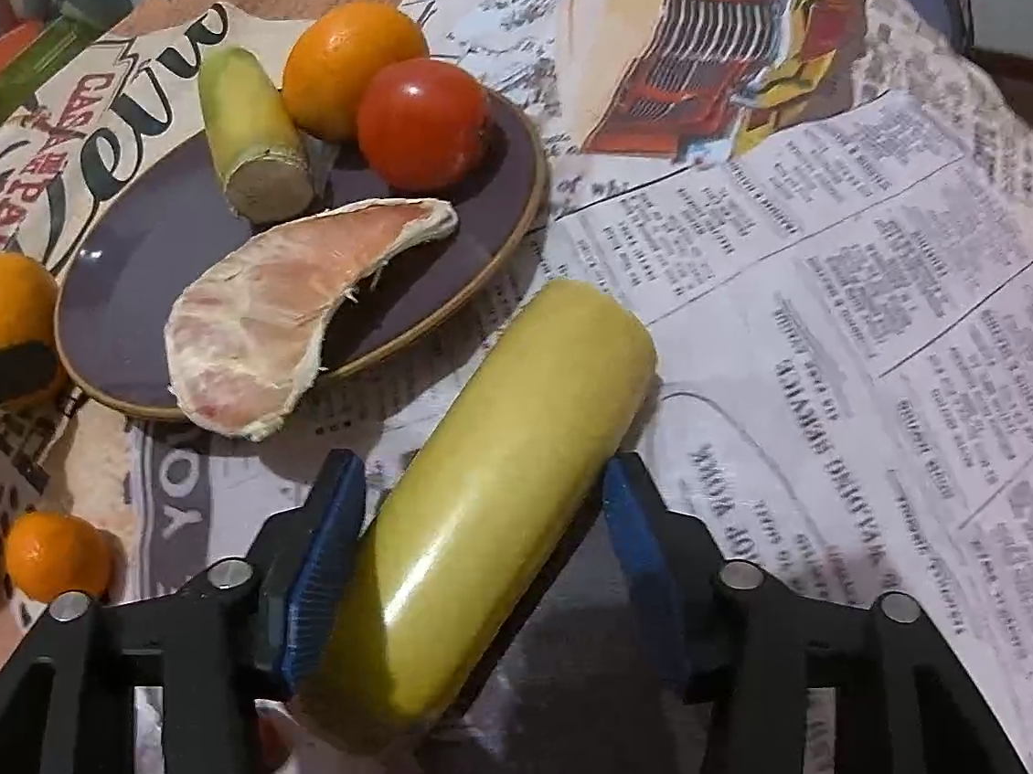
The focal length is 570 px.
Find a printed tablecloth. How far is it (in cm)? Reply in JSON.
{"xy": [908, 291], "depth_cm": 12.8}
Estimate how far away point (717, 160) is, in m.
0.175
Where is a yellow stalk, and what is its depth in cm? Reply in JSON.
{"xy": [487, 529], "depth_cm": 10.2}
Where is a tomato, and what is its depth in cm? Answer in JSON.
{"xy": [420, 121], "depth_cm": 17.0}
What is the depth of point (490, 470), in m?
0.106
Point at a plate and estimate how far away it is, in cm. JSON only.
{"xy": [150, 235], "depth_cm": 21.2}
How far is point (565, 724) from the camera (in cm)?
9.6
